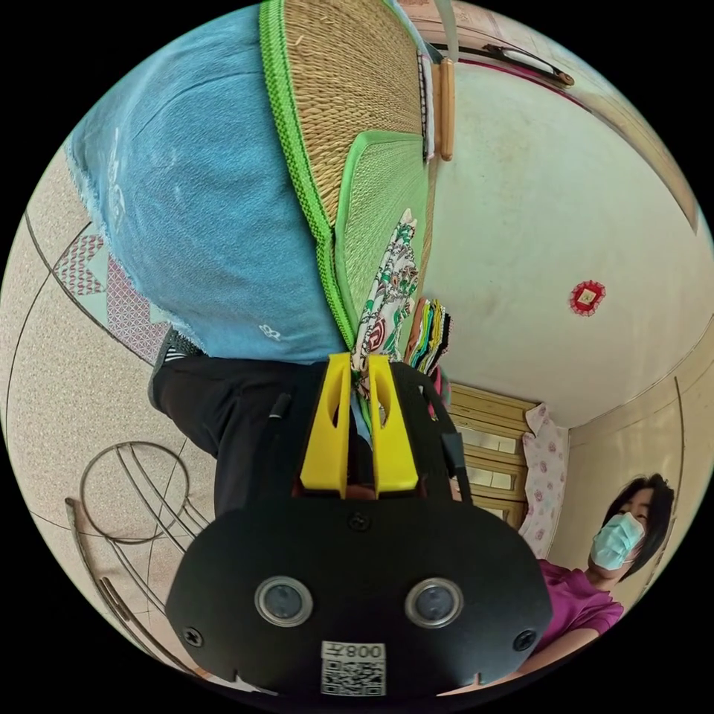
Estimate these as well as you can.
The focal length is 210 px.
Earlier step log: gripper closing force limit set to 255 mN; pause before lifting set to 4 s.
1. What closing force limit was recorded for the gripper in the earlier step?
The recorded closing force limit was 255 mN.
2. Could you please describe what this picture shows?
A fisheye view shows a black gripper with yellow jaws at a patterned cloth on a green-edged woven mat, with blue denim-like fabric to the left and a person in a face mask and purple top at the lower right.
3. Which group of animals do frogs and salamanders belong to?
Frogs and salamanders are amphibians.
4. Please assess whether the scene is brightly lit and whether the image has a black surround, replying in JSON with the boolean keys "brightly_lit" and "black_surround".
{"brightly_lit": true, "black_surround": true}
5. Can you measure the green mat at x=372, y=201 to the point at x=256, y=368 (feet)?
0.9 feet
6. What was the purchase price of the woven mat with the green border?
The price of the mat cannot be determined from the photo.
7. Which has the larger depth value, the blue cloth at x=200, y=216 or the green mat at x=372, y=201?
the green mat
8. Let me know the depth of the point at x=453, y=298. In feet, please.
5.3 feet
